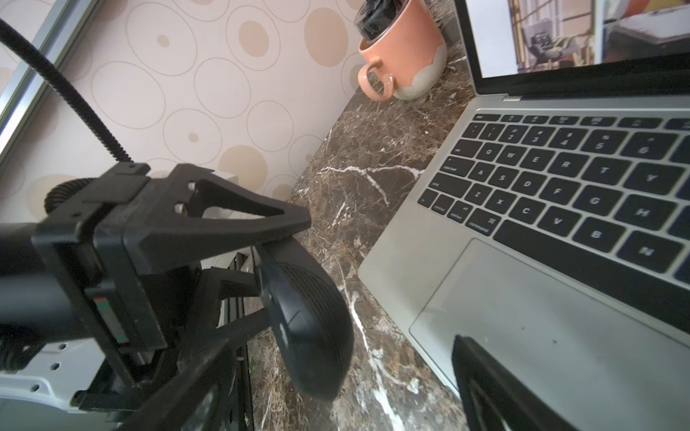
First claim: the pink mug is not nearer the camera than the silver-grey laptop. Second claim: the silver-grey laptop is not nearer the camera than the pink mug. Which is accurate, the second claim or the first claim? The first claim.
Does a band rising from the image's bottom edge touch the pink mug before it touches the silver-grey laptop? No.
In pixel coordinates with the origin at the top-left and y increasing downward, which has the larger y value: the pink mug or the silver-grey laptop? The silver-grey laptop.
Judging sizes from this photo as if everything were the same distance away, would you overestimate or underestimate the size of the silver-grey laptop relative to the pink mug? Overestimate.
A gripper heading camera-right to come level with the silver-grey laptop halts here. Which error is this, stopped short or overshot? Stopped short.
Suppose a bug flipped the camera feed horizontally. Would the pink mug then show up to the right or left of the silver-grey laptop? Right.
